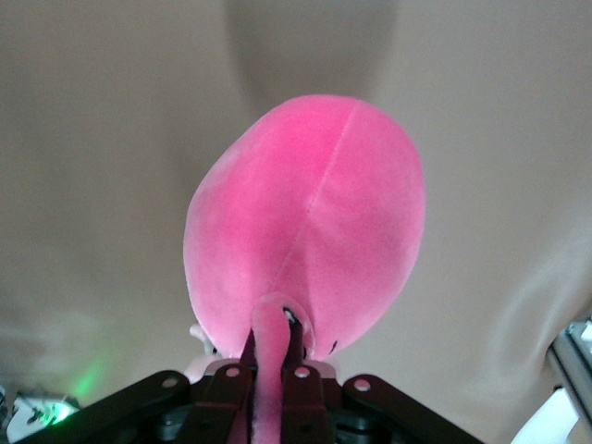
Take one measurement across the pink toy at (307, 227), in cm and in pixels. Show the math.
Real span ≈ 13.6 cm
Edges: (213, 344), (394, 122)
Span in the image = sqrt((394 - 213)^2 + (344 - 122)^2) = 286 px
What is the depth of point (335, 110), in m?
0.17
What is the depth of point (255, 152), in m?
0.17
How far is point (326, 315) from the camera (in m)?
0.15
